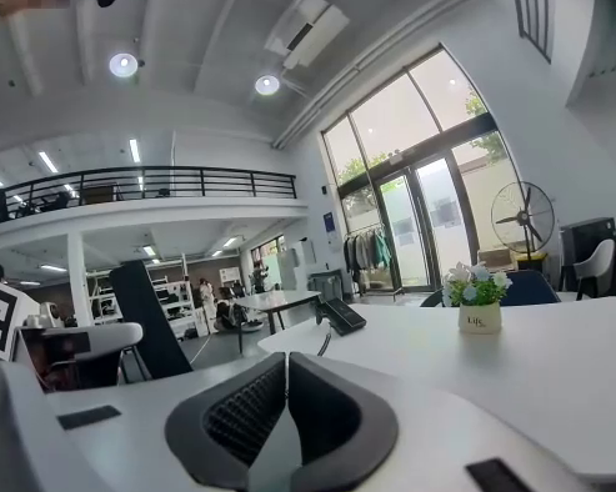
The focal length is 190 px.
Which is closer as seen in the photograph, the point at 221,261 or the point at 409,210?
the point at 409,210

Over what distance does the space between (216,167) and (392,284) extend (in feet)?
15.803

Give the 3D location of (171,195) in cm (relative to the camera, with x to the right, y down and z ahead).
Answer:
(-306.9, -121.9, 364.8)

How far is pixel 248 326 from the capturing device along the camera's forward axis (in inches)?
128.01

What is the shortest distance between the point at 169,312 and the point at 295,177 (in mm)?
6492

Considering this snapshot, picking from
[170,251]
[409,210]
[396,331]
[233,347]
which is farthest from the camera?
[170,251]

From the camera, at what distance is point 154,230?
12.255 ft

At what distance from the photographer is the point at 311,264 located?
517.3 cm

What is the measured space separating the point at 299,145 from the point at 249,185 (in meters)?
2.041

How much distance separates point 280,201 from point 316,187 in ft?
3.393

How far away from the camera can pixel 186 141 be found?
4.094 meters

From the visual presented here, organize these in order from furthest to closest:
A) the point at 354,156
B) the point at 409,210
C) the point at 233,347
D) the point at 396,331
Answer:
the point at 354,156, the point at 409,210, the point at 233,347, the point at 396,331

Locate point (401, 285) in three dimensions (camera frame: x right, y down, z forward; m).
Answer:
(1.954, 0.787, 3.704)

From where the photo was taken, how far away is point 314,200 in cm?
508.6

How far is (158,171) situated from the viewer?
3.675 meters

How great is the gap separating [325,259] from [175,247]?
480.7cm

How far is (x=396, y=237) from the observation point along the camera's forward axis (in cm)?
374.0

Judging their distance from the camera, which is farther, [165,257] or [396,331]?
[165,257]

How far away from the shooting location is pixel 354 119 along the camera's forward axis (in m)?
4.192

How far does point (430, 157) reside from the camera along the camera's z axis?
3029mm

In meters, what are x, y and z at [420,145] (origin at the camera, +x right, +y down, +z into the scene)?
(2.089, -1.869, 3.094)

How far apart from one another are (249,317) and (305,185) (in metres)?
3.826
